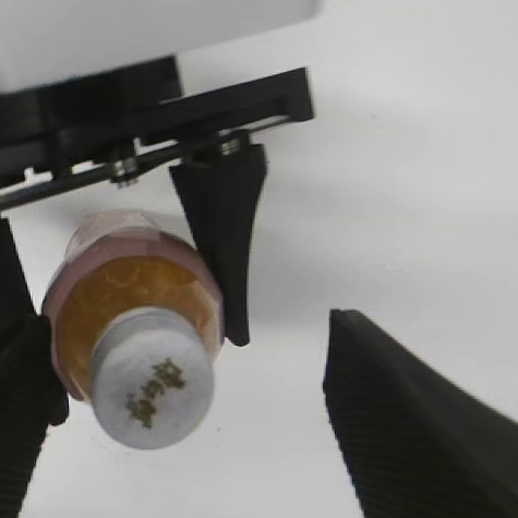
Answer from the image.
Say the move that gets the fingers lined up with the white cap. Report lengths in metres. Just the number. Positive means right and down.
=> -0.010, +0.005
Lateral offset direction of the bottle relative to the TCP: left or right?
=> left
How far into the scene is the bottle, counting from the camera (metres)? Just the number.
=> 0.156
